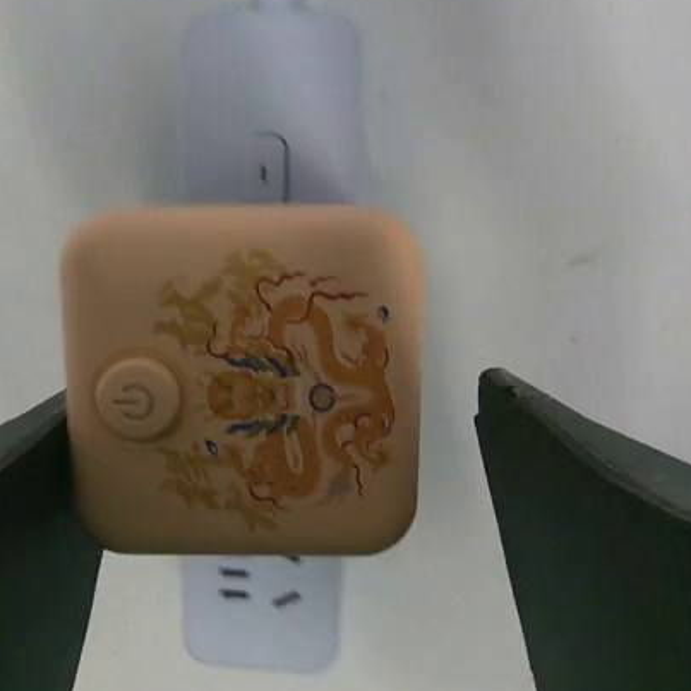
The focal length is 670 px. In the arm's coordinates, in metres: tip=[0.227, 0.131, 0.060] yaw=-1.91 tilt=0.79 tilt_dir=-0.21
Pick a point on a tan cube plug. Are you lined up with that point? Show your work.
Tan cube plug: at (244, 338)
Going straight down, the gripper lands at: (302, 384)
Gap right in the image ≈ -0.002 m
Gap up in the image ≈ 0.016 m
Image right, in the arm's axes = (cos(yaw), sin(yaw)) = (cos(-1.91), sin(-1.91)) = (-0.333, -0.943)
Image up, in the arm's axes = (-sin(yaw), cos(yaw)) = (0.943, -0.333)
Move = gap right * image right + gap up * image up = -0.002 * (-0.333, -0.943) + 0.016 * (0.943, -0.333) = (0.016, -0.003) m
Target = tip + move = (0.227, 0.131) + (0.016, -0.003) = (0.243, 0.128) m
Length of the move = sqrt(0.016^2 + (-0.003)^2) = 0.016 m
Lined up (within 0.02 m)? 0.016 < 0.02, so yes
